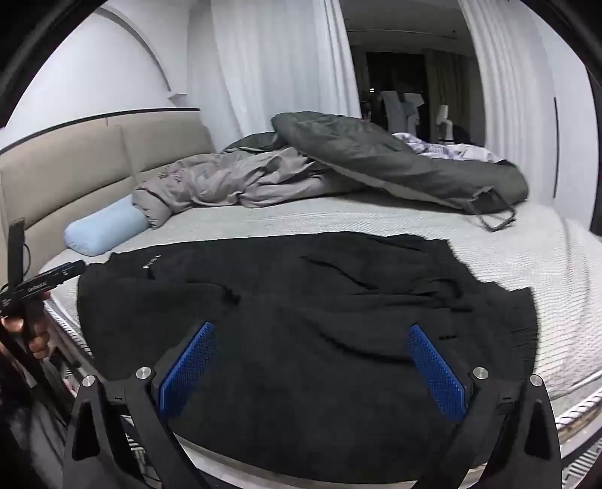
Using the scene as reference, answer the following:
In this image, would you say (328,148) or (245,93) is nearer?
(328,148)

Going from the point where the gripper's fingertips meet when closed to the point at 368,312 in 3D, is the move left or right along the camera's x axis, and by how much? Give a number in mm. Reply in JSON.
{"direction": "right", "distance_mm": 66}

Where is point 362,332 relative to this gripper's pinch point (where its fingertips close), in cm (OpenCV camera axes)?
(5.3, 4.3, 8.6)

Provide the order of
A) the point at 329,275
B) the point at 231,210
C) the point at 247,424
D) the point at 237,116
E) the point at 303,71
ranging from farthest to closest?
the point at 237,116 → the point at 303,71 → the point at 231,210 → the point at 329,275 → the point at 247,424

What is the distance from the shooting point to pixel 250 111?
5.883 feet

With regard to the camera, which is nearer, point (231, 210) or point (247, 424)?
point (247, 424)

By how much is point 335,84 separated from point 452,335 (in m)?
1.939

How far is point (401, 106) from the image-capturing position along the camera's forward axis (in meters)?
2.618

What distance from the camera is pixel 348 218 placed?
1.900 ft

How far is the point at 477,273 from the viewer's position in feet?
1.149

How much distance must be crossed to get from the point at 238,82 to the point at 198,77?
477 mm

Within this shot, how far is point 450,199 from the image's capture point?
601 mm

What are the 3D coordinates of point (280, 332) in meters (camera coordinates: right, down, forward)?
(-0.028, 0.082, 0.225)

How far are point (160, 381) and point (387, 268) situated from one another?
0.310 m

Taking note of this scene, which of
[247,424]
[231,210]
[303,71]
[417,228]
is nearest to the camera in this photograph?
[247,424]

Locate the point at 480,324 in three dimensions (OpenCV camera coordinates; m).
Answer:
(0.198, 0.081, 0.197)

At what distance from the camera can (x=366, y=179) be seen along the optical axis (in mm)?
702

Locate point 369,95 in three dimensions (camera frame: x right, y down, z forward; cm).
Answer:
(91.7, -236.0, 272.8)

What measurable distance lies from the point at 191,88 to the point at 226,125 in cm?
60.9

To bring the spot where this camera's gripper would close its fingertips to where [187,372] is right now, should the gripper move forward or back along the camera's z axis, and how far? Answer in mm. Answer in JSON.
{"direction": "back", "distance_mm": 53}

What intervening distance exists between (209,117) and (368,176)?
204.2 cm

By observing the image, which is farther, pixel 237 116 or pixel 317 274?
pixel 237 116

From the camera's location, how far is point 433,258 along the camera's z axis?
1.084 ft

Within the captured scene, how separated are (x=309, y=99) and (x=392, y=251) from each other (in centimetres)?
185.3

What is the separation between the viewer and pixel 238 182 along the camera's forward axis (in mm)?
747

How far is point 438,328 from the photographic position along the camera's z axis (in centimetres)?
20.8

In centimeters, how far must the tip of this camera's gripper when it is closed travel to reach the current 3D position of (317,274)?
19.1
